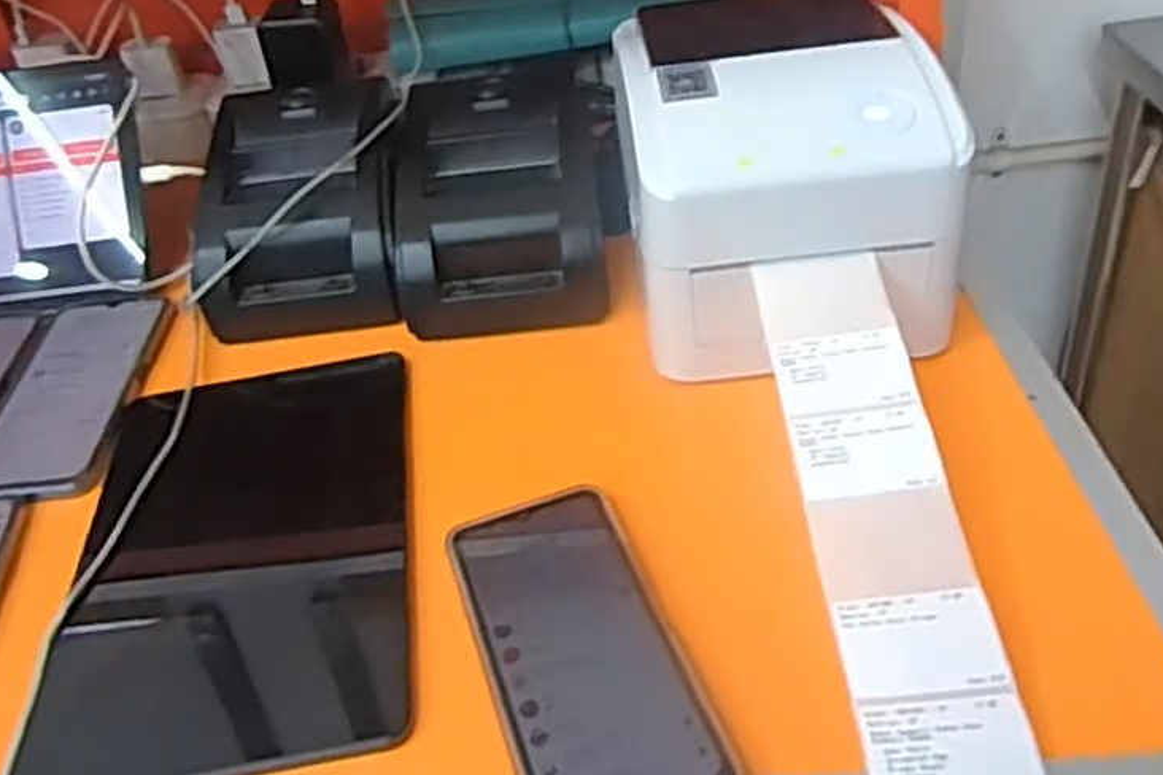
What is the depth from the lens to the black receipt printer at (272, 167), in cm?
68.7
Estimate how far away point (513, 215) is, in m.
0.622
